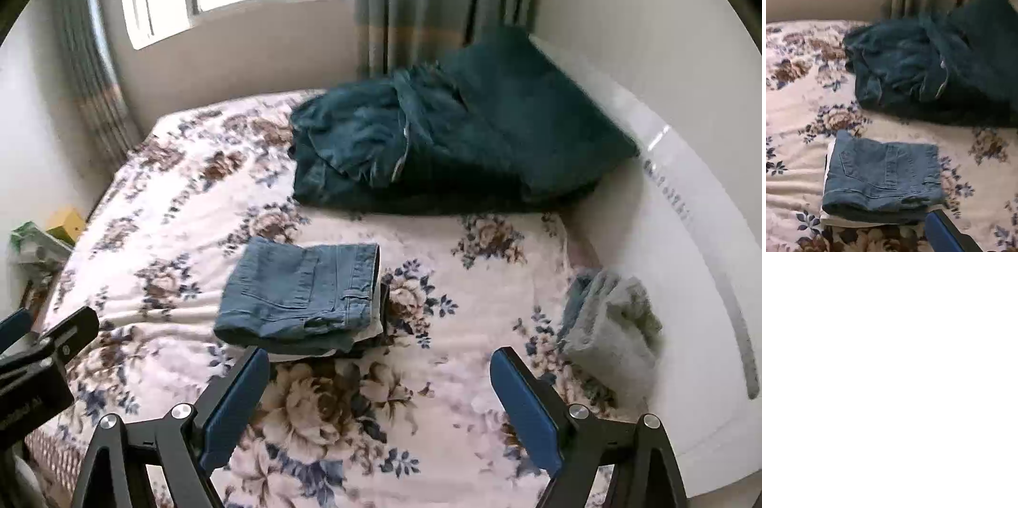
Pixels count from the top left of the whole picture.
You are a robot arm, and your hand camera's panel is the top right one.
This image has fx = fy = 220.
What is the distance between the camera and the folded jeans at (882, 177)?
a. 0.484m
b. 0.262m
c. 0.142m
a.
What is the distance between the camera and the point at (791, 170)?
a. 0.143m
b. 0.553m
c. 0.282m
b.
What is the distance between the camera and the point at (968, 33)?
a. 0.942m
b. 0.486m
a.
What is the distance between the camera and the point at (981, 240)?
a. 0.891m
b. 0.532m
b.
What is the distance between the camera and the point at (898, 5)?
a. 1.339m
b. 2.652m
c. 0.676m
a.
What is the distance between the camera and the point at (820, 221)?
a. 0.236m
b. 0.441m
b.
